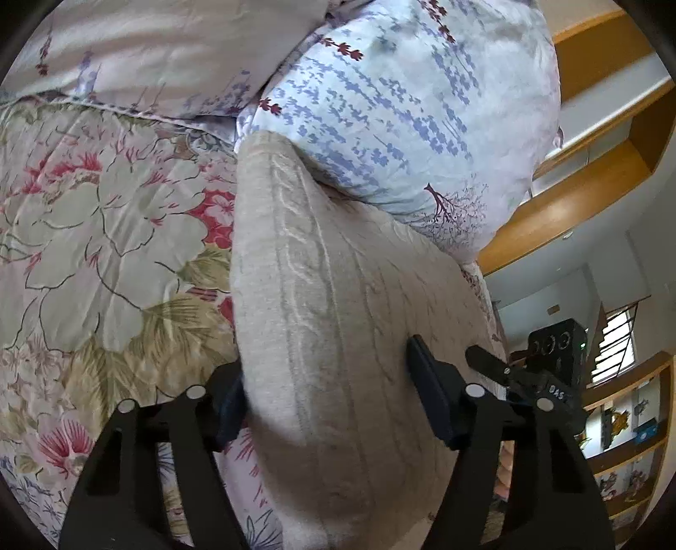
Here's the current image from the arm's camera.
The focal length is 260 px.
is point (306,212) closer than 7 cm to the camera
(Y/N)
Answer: N
